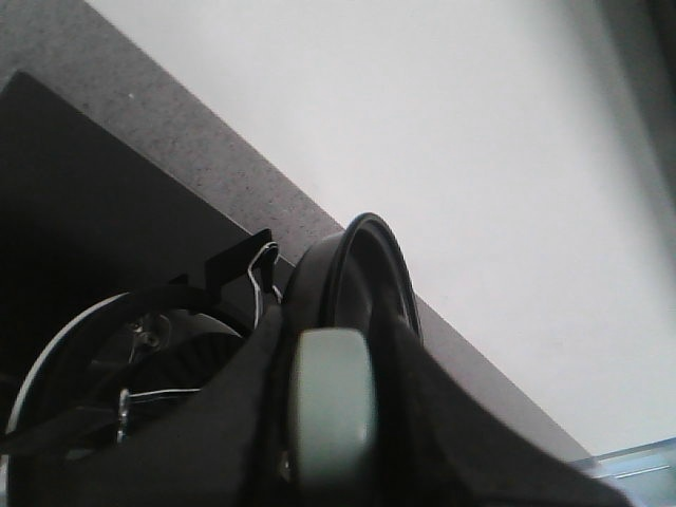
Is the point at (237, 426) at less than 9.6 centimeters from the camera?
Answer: Yes
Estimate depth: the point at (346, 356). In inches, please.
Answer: 3.8
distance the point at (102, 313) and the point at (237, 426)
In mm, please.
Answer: 192
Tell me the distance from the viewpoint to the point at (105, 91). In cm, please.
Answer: 33.2
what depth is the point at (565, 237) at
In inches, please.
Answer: 21.7
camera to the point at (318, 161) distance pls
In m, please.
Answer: 0.466
